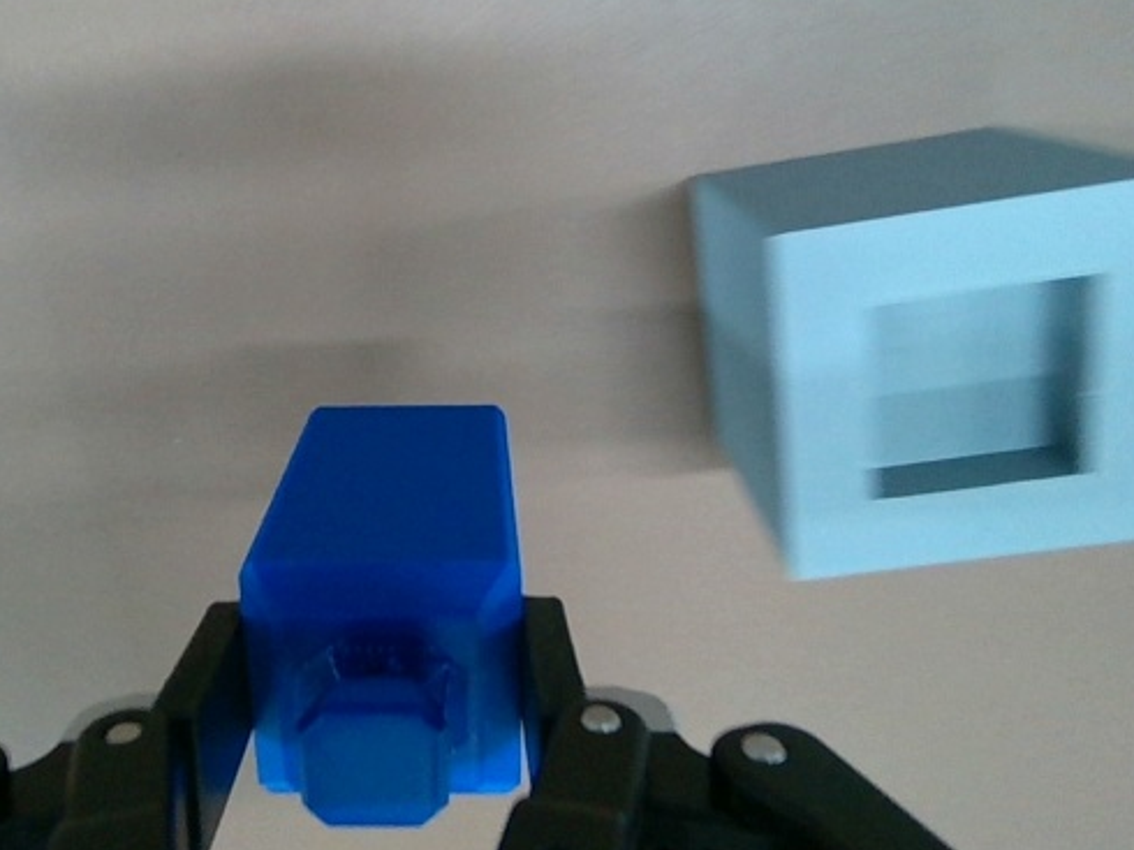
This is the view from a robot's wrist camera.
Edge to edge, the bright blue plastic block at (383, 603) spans 4.4cm.
